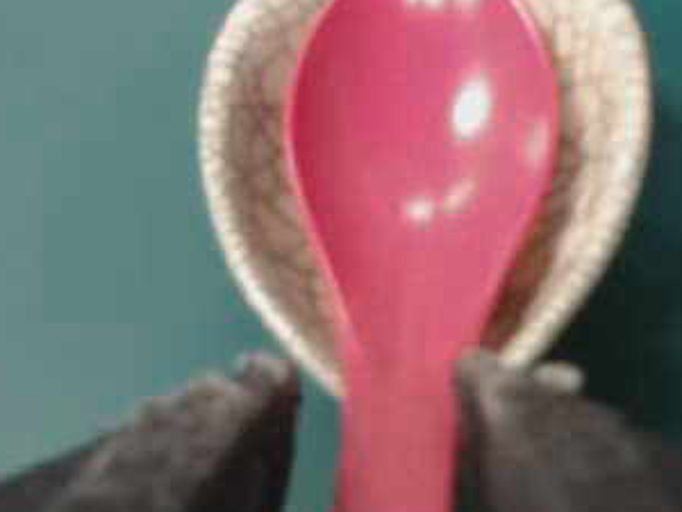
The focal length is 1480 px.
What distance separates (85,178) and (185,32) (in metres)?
0.035

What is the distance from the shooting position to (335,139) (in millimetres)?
210

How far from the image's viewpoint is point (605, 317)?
0.703 ft

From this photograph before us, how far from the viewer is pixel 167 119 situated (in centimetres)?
24.8

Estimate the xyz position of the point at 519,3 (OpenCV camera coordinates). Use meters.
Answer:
(0.026, -0.036, 0.216)

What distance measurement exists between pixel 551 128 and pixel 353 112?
2.8cm

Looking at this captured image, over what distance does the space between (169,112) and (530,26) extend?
6.7cm

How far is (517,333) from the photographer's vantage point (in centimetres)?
19.2

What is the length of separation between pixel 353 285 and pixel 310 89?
0.114 feet

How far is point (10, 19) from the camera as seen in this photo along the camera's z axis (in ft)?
0.875

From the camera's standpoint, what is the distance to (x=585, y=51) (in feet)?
0.700

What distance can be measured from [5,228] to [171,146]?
30 millimetres

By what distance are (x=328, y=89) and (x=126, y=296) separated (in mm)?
45

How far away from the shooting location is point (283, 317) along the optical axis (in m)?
0.194

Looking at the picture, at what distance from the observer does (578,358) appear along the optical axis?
0.690 feet

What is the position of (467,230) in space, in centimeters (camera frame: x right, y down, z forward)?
(1.7, -0.3, 19.9)

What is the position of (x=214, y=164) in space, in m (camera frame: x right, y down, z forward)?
(-0.017, -0.012, 0.206)

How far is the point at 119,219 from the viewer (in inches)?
9.30
